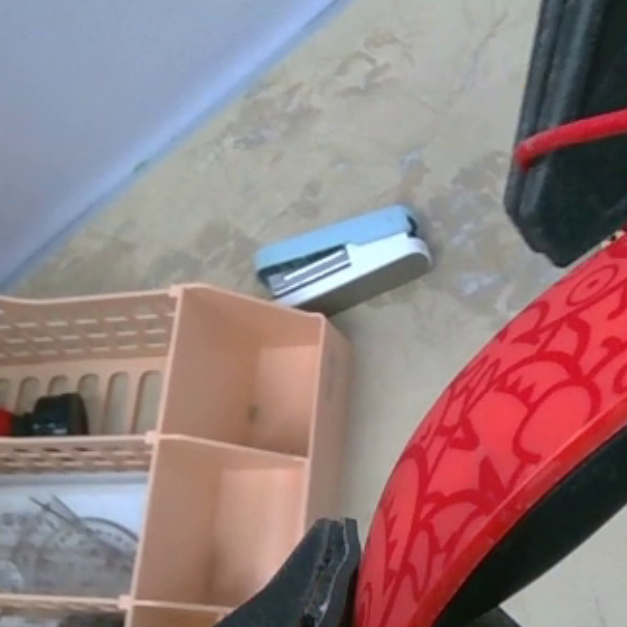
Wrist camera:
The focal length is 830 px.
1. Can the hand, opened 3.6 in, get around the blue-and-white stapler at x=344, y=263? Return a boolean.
true
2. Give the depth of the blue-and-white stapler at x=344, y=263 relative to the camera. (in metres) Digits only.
0.492
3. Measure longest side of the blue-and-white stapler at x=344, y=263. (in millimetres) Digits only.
98
